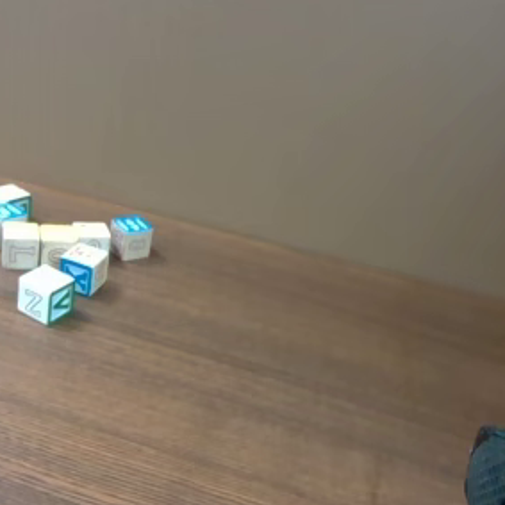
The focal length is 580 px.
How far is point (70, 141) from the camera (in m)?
0.646
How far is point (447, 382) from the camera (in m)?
0.458
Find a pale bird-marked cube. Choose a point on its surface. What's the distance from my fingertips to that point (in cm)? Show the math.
Where the fingertips would meet: at (187, 453), depth ≈ 9.5 cm
Pale bird-marked cube: at (45, 293), depth ≈ 41.9 cm
Forward = object depth − fingertip depth = 41.9 − 9.5 = 32.4 cm
Right of the fingertips ≈ -10.4 cm
Down from the fingertips ≈ 0.3 cm
Distance = √(forward² + right² + down²) = √(32.4² + (-10.4)² + 0.3²) = 34.0 cm
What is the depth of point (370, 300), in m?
0.560
